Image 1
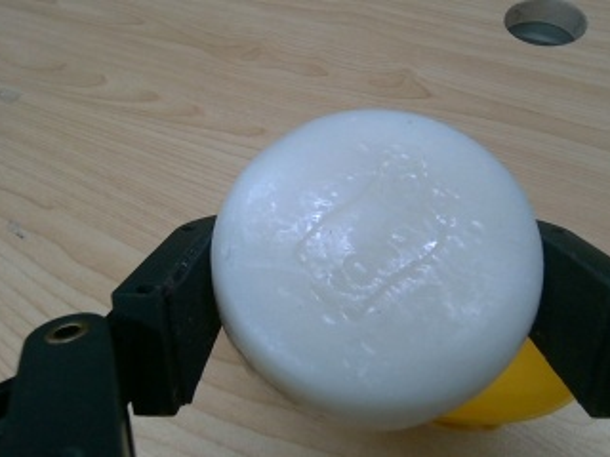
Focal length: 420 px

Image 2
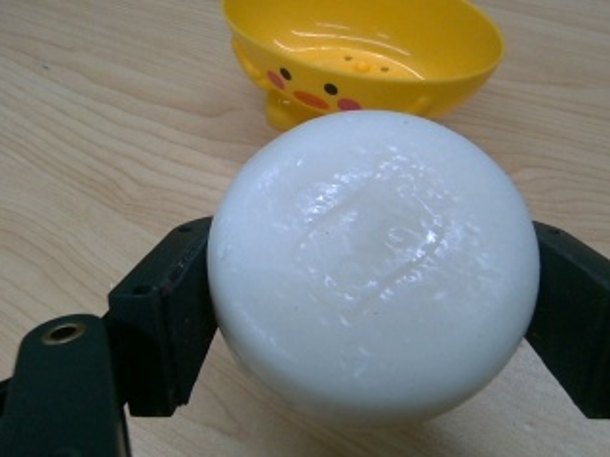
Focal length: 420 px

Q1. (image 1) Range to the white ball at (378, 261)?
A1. About 74 millimeters.

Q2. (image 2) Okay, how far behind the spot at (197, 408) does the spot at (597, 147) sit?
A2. About 44 millimeters.

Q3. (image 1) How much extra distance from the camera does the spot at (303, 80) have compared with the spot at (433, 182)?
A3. About 187 millimeters.

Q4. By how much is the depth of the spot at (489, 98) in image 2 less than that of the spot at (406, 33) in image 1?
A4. 56 millimeters.

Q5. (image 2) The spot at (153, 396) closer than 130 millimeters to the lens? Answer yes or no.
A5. Yes.

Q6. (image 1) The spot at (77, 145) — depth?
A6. About 269 millimeters.

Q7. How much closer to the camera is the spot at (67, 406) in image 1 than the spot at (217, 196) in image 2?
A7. 147 millimeters.

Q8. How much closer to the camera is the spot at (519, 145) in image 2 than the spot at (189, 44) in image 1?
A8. 107 millimeters.

